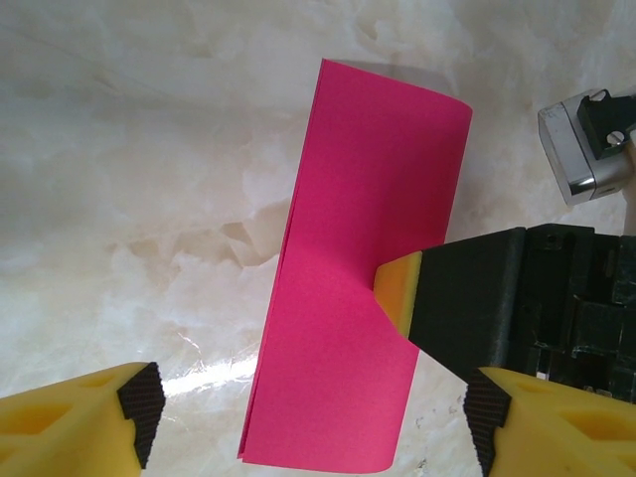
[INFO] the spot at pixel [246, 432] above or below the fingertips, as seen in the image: Below.
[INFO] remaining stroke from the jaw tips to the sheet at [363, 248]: 0.104 m.
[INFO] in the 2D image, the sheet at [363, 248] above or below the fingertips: Above.
